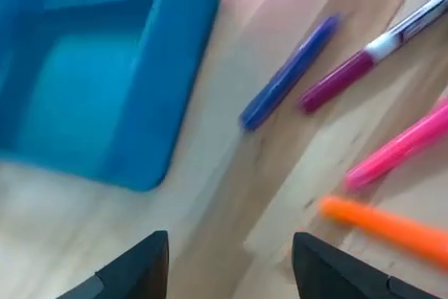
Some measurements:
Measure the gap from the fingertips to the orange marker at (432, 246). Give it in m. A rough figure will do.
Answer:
I estimate 0.10m.
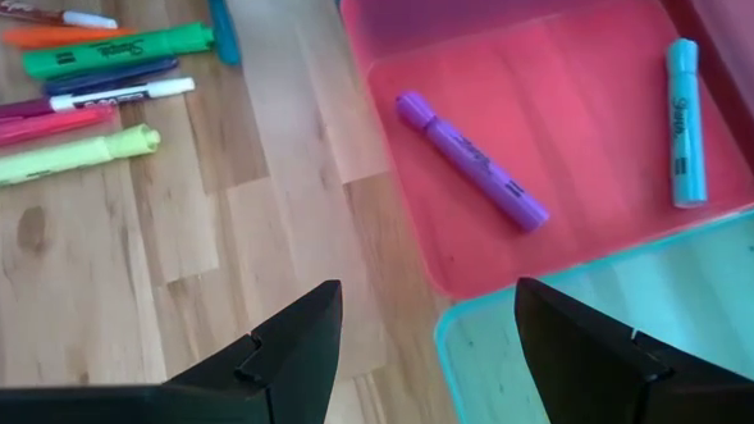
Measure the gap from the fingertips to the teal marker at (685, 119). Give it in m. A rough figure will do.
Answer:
I estimate 0.26m.
